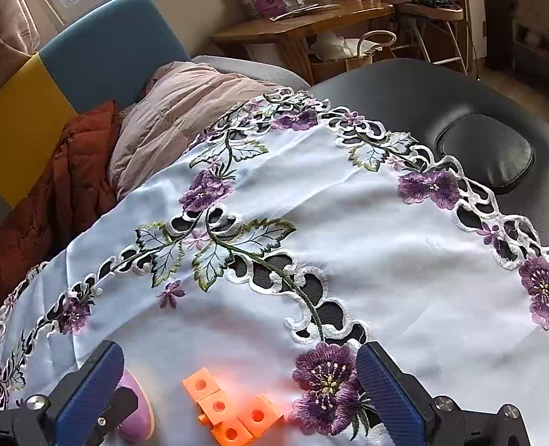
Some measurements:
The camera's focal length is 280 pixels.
[request] Next, the distance between the surface at [269, 169] and the surface at [38, 204].
[reply] around 0.58 meters
[request] Next, the distance between the surface at [248, 258] and the surface at [236, 445].
[reply] around 0.14 meters
[request] Next, the distance between the surface at [193, 197] and the surface at [190, 38].
[reply] around 0.98 meters
[request] How much extra depth does the surface at [269, 169] have over the surface at [248, 258]?
[reply] around 0.06 meters
[request] Would the surface at [193, 197] be farther from the viewpoint than the surface at [38, 204]? Write 1 for yes and 0 for no.
[reply] 0
